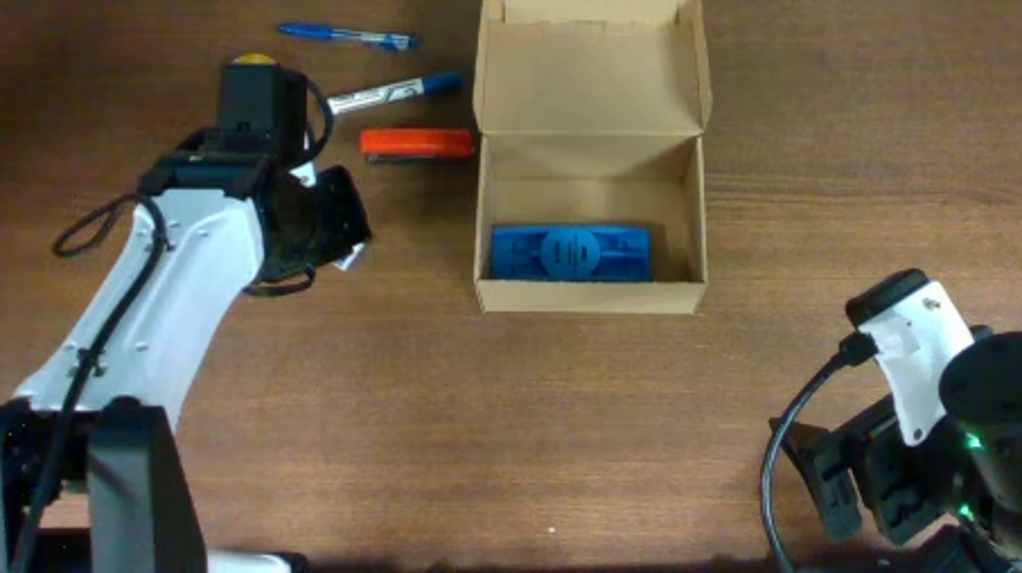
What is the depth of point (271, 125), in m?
0.688
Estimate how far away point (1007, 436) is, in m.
0.429
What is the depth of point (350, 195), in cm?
79.8
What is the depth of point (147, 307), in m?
0.506
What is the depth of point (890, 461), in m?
0.540
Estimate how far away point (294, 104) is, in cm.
71.6
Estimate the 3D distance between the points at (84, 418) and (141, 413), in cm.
2.8
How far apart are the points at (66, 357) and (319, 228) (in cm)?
29.2
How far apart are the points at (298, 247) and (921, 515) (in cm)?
44.5
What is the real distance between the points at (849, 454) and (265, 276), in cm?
45.8
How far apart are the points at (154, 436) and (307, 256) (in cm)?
34.5
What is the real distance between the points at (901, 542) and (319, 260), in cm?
45.8
